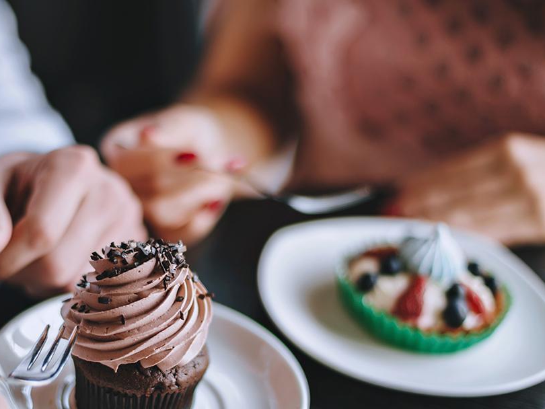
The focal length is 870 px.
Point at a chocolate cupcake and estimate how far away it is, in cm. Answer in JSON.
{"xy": [138, 339], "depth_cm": 38.8}
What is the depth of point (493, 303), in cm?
50.8
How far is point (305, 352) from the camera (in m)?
0.457
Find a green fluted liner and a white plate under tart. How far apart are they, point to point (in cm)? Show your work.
Green fluted liner: at (408, 332), depth: about 48.2 cm
White plate under tart: at (391, 365), depth: about 47.0 cm
Offset across the image: about 2.1 cm
Depth offset = 48.2 - 47.0 = 1.2 cm
Straight-line distance = sqrt(offset across the image^2 + depth offset^2) = sqrt(2.1^2 + 1.2^2) = 2.4 cm
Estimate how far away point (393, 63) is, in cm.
68.7
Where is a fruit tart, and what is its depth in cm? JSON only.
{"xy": [422, 293], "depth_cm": 49.6}
